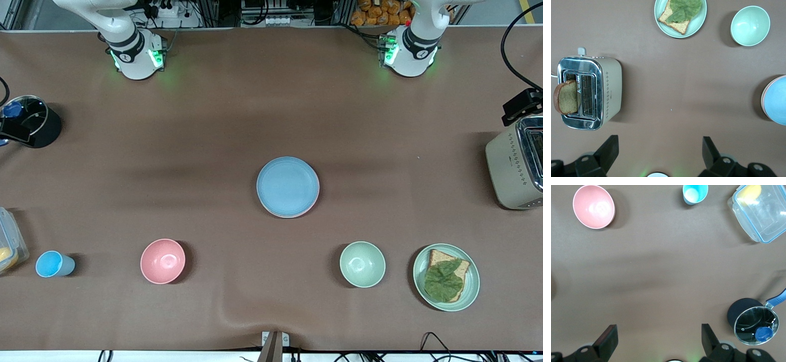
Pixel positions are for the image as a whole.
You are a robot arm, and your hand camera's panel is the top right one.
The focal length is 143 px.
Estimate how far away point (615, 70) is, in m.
0.545
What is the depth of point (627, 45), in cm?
59.8
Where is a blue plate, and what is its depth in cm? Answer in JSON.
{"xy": [778, 101], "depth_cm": 58.0}
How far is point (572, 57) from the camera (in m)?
0.447
